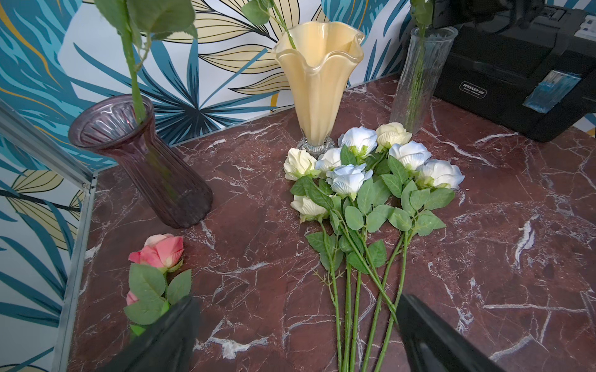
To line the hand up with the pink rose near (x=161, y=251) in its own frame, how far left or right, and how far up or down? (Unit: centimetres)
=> 22.0 centimetres left and 15.5 centimetres down.
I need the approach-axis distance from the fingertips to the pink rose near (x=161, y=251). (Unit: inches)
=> Approx. 7.6 inches.
